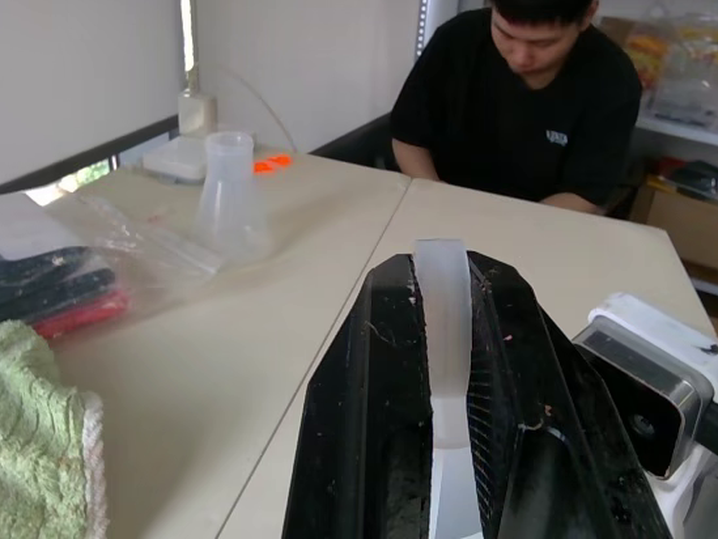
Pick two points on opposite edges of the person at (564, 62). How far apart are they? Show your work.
Real size ~ 40.0 cm
Endpoints: (433, 34), (638, 78)
Size in the image = sqrt((638 - 433)**2 + (78 - 34)**2) = 210 px
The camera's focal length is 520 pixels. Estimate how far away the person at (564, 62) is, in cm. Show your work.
Depth = focal length * real size / size in the image = 520 * 40.0 / 210 = 99.0 cm
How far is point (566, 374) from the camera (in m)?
0.067
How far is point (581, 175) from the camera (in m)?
1.017
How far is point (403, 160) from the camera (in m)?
1.105
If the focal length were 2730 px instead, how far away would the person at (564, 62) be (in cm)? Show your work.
Depth = focal length * real size / size in the image = 2730 * 40.0 / 210 = 520.0 cm
